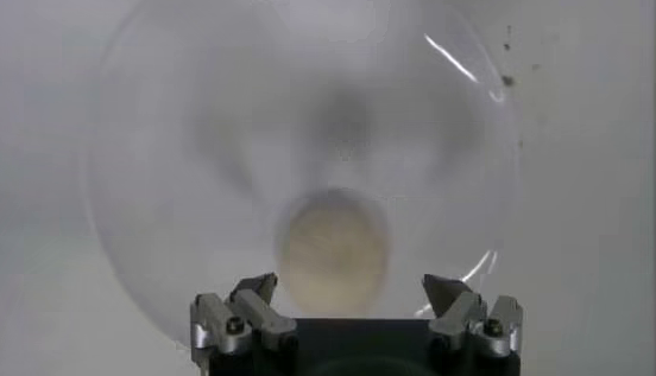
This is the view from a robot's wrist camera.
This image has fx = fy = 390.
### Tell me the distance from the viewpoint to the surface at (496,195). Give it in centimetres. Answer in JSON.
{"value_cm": 31.5}

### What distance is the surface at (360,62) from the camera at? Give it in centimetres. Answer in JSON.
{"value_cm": 30.1}

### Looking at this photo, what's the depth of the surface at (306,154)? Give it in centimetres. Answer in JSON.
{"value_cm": 29.9}

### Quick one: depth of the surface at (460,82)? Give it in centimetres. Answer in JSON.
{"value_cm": 29.9}

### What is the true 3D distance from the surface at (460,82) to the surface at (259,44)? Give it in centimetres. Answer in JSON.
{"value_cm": 15.5}

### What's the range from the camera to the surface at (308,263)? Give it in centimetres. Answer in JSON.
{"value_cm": 29.9}

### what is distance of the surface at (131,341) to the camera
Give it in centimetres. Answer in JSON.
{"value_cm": 28.6}

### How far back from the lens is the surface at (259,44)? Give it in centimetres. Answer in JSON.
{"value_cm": 29.1}

